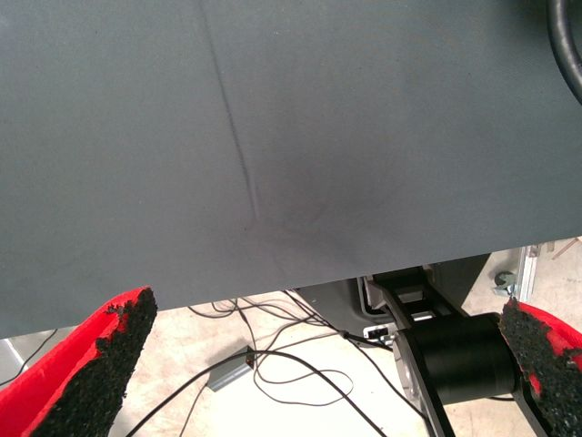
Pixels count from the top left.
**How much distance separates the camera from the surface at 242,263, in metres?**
0.296 m

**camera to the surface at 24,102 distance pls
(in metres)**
0.239 m

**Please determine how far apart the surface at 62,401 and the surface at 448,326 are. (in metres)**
0.593 m

